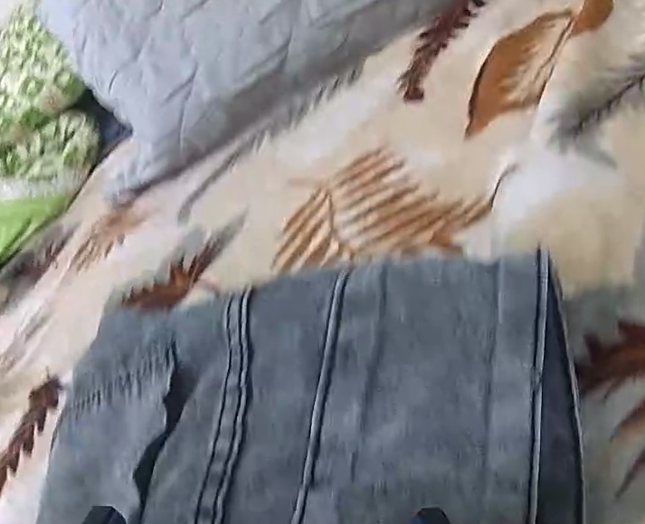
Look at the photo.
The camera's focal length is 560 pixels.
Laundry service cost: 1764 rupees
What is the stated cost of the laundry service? The laundry service costs 1764 rupees.
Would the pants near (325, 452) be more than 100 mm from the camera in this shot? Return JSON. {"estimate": true}
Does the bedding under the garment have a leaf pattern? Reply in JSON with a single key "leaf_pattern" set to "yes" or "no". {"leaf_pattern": "yes"}
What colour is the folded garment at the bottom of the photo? The folded garment is dark grey.
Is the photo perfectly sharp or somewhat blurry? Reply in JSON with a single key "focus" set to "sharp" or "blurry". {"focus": "blurry"}
